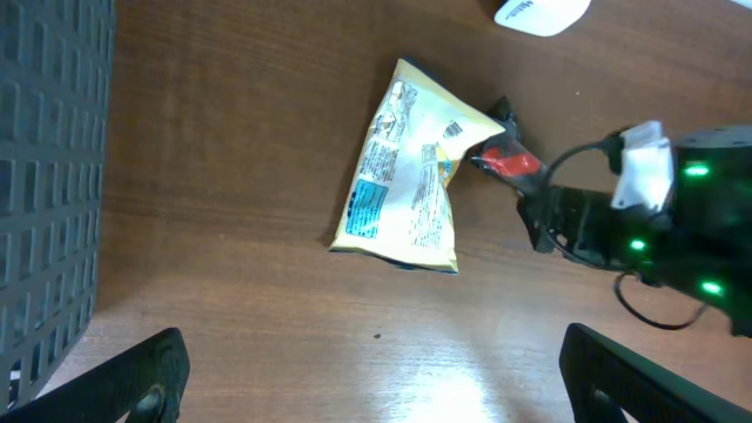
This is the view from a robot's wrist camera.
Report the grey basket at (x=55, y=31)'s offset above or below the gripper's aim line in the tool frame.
up by 7.0 cm

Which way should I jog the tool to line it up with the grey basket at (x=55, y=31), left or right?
left

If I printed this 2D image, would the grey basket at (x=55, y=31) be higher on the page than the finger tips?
yes

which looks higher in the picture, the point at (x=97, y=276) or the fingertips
the point at (x=97, y=276)

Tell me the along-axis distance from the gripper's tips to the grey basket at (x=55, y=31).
17.5 cm

